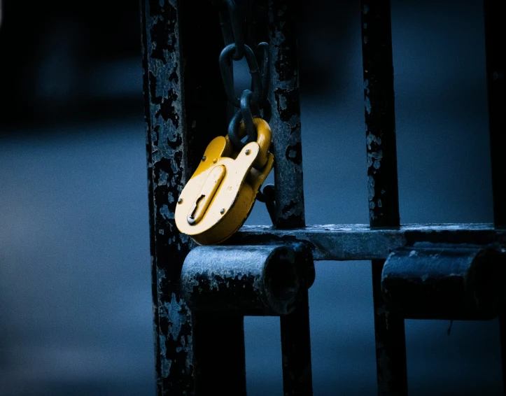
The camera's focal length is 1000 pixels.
> How far apart are the metal pipe at (241, 279) and the padlock at (224, 186) in real space, point to point? Roughly is fine. Say it as you would aloud.
Eight centimetres.
> If I drew a straight line from the surface at (197, 161) to the surface at (159, 290), how long would it be? Roughly is fine. Say it as you would aloud.
Eleven centimetres.
> Given 56 centimetres, is the padlock at (224, 186) nearer the camera than that? Reply YES or NO.
NO.
> Quick one: depth of the metal pipe at (241, 279)? Roughly is fine. Say it as you would aloud.
Seventy centimetres.
> Report the point-to-point distance between the surface at (279, 54) and the surface at (366, 1). Roughly is fine. Say it as you would aloud.
Eight centimetres.
> How far away from the viewer does the surface at (197, 161) sit? Roughly is fine. Say it as you would aloud.
Seventy-nine centimetres.
> What's the camera depth reading for the surface at (366, 1)? Roughly is fine. Say it as you would aloud.
Seventy-three centimetres.
